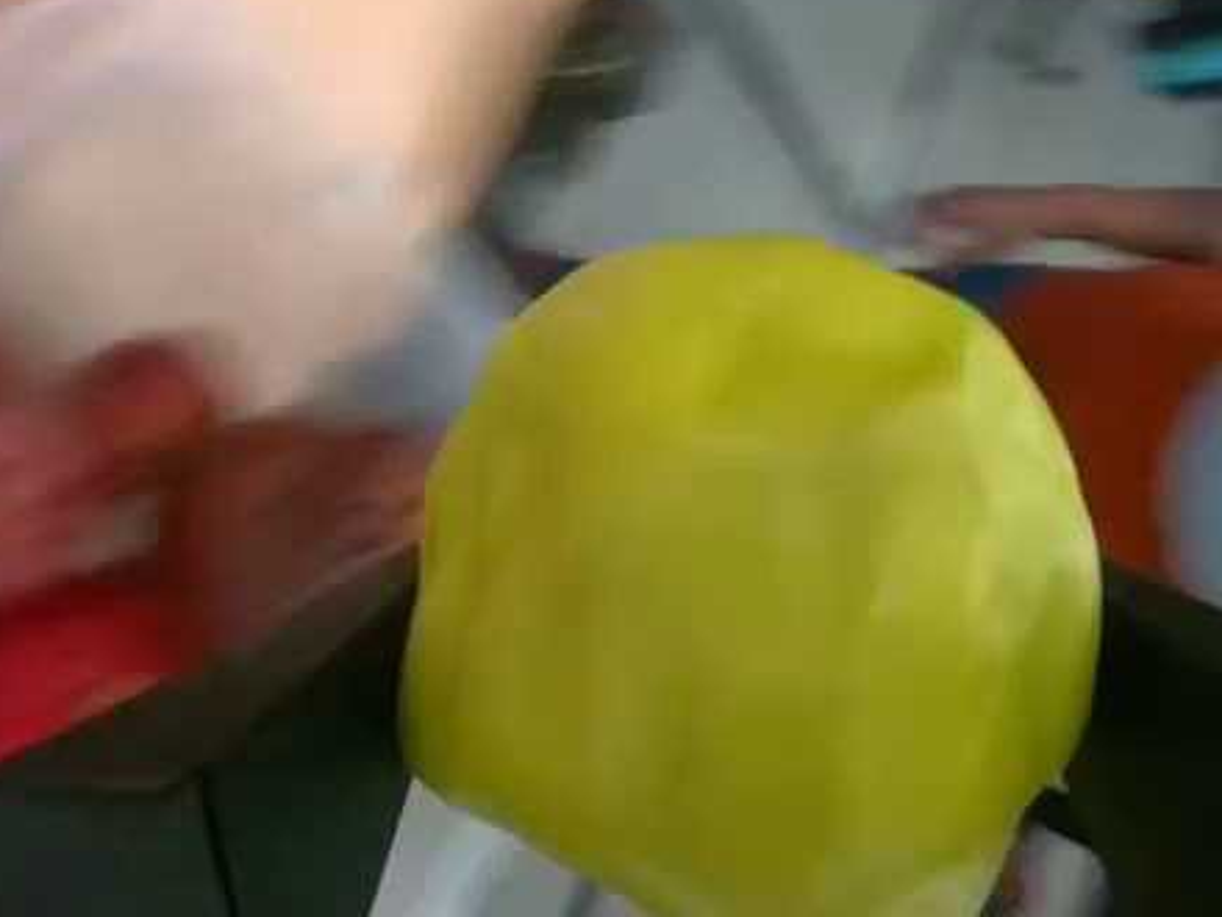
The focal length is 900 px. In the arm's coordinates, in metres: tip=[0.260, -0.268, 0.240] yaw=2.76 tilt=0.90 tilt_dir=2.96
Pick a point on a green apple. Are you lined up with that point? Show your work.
Green apple: at (751, 571)
Where the gripper would land if it went straight down: (98, 406)
Gap right in the picture ≈ -0.026 m, ignoring height (the point only appears right of the landing spot because of the viewpoint)
Gap up in the picture ≈ 0.013 m, ignoring height (the point only appears below the landing spot because of the viewpoint)
Picture right, in the arm's axes = (cos(yaw), sin(yaw)) = (cos(2.76), sin(2.76)) = (-0.928, 0.372)
Picture up, in the arm's axes = (-sin(yaw), cos(yaw)) = (-0.372, -0.928)
Move = gap right × picture right + gap up × picture up = -0.026 × (-0.928, 0.372) + 0.013 × (-0.372, -0.928) = (0.019, -0.022) m
Goal = tip + move = (0.260, -0.268) + (0.019, -0.022) = (0.279, -0.290) m
Length of the move = √(0.019² + (-0.022)²) = 0.029 m
Lined up (within 0.02 m)? 0.029 ≥ 0.02, so no
